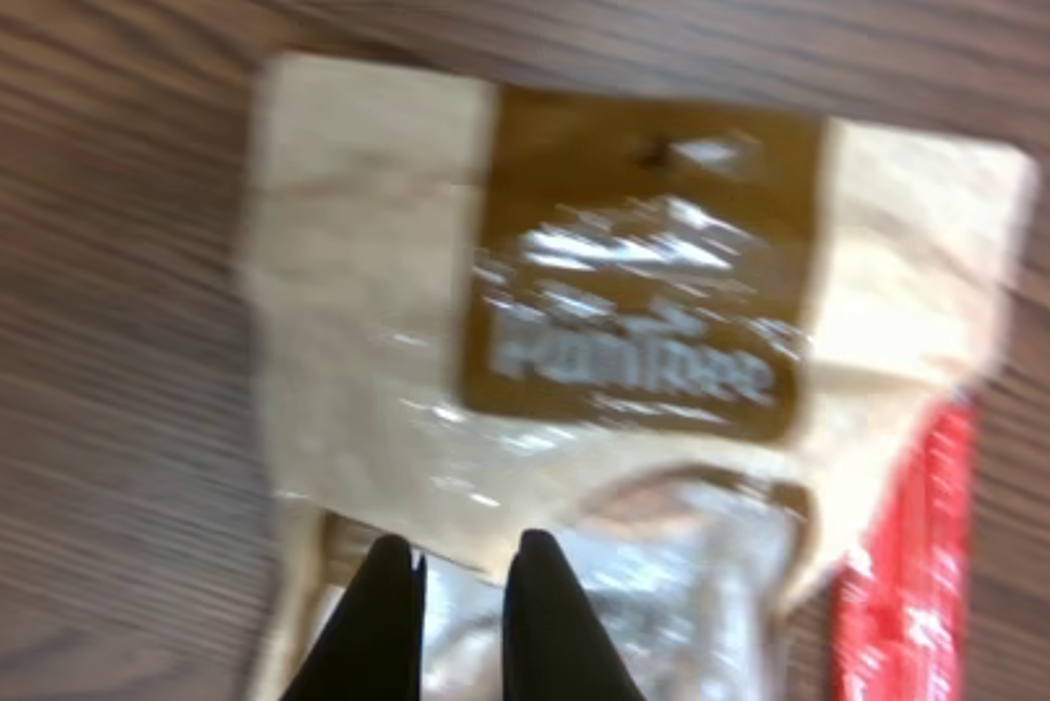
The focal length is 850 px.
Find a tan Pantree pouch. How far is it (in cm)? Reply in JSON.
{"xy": [626, 308], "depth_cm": 16.3}
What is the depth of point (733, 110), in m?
0.17
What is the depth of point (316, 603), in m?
0.20
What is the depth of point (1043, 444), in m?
0.20
